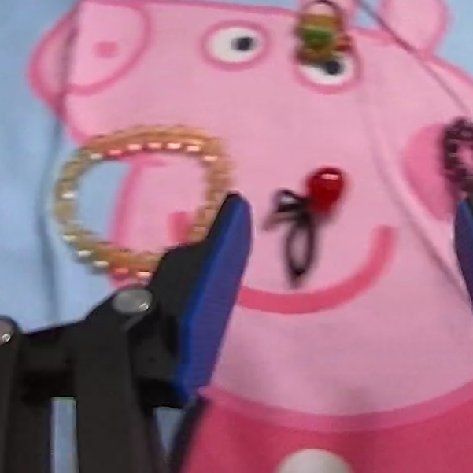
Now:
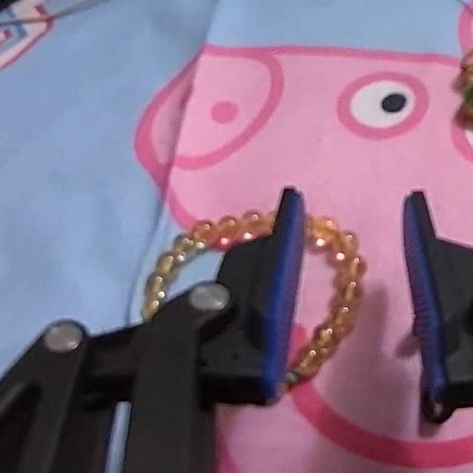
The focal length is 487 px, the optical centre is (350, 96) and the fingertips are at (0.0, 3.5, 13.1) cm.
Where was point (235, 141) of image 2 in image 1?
[118, 72]
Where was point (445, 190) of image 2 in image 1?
[289, 109]
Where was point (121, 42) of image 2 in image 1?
out of view
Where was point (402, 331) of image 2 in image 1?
[265, 211]
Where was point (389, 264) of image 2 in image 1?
[249, 163]
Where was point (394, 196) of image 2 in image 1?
[249, 113]
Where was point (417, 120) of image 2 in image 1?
[264, 57]
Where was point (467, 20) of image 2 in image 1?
out of view
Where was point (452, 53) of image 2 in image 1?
[291, 7]
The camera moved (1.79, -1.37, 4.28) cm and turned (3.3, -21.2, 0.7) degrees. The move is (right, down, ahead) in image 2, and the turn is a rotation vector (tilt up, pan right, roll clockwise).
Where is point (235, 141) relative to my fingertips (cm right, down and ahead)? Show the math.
In image 1: (118, 72)
Lens distortion: too large to triangulate
Depth ≈ 17.5 cm
Right of the camera = (x - centre x) × depth / focal length = (235 - 350) × 17.5 / 487 = -4.1 cm
Down from the camera = (y - centre y) × depth / focal length = (141 - 96) × 17.5 / 487 = 1.6 cm
Offset = (right, down, depth) - fingertips = (-4.1, 1.6, 17.5) - (0.0, 3.5, 13.1) = (-4.1, -1.9, 4.4) cm
Would closing now pinch that exact spot? no
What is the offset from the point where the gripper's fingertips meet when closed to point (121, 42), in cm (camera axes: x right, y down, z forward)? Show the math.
In image 1: out of view, so can't triangulate
Depth ≈ 23.0 cm
Right of the camera ≈ -11.8 cm
Down from the camera ≈ -2.7 cm
Offset = (right, down, depth) - fingertips = (-11.8, -2.7, 23.0) - (0.0, 3.5, 13.1) = (-11.8, -6.2, 9.9) cm
Would closing now pinch that exact spot? no
